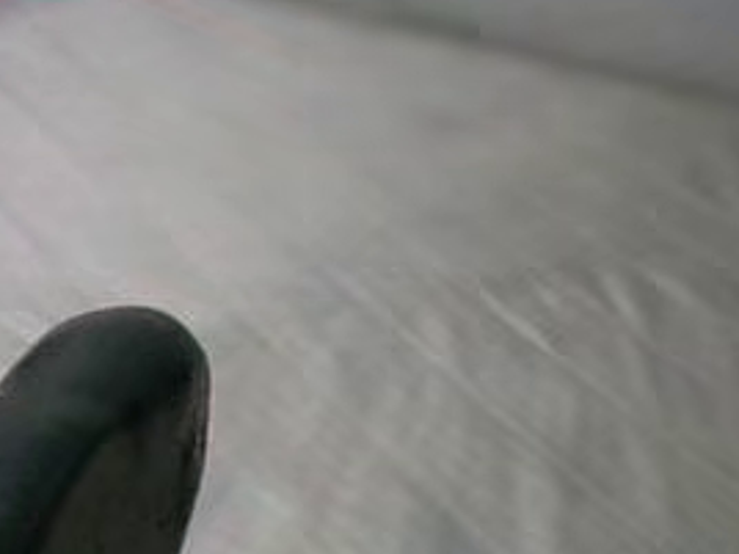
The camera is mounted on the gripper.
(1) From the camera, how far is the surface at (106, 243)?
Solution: Approximately 873 mm.
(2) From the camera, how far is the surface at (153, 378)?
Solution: Approximately 89 mm.
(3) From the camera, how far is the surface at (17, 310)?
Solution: Approximately 783 mm.
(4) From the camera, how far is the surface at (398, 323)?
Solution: Approximately 836 mm.
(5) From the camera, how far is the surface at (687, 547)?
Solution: Approximately 667 mm.
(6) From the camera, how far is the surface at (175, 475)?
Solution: Approximately 94 mm.
